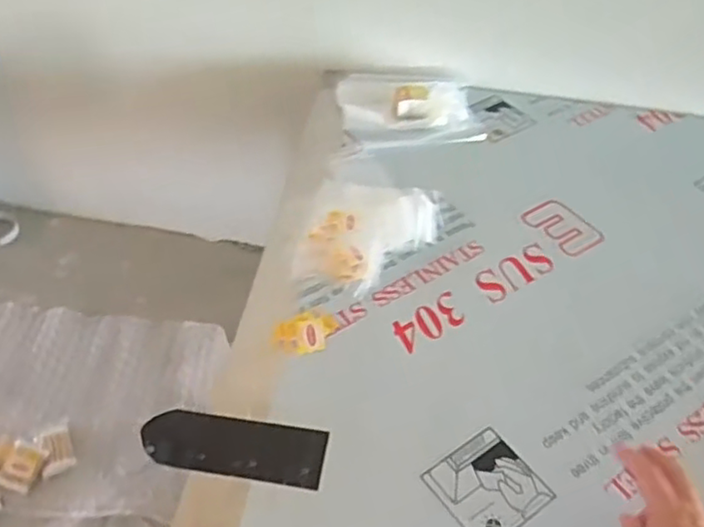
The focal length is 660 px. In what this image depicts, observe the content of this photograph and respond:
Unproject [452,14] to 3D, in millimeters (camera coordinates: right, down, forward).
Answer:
(209, -519, 1379)

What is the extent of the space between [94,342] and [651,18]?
3.888 ft

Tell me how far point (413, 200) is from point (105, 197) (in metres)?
0.891

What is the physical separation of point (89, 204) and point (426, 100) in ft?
2.799

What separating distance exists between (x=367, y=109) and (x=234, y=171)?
0.612 meters

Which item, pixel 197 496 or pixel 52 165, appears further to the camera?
pixel 52 165

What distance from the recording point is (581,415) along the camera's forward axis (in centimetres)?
67.7

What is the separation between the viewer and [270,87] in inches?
58.39

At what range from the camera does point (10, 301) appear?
49.93 inches

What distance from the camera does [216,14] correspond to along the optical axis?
4.722ft

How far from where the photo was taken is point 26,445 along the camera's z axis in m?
1.062

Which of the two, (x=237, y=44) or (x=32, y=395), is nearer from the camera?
(x=32, y=395)

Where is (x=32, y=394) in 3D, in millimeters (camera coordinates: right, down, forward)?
(-550, 226, 1142)

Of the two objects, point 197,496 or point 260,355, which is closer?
point 197,496

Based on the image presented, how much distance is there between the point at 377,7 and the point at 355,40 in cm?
8.3

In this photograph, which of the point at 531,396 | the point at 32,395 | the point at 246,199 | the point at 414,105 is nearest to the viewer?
the point at 531,396

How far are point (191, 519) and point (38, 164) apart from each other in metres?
1.037

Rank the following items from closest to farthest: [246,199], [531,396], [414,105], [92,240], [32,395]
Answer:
[531,396], [414,105], [32,395], [92,240], [246,199]

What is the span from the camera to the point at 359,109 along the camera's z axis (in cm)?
96.9

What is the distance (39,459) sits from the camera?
105.5 centimetres

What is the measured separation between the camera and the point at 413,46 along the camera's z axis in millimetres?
1441

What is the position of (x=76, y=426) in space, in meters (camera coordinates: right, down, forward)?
(-0.460, 0.273, 1.109)

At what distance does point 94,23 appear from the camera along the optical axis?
1.357 metres
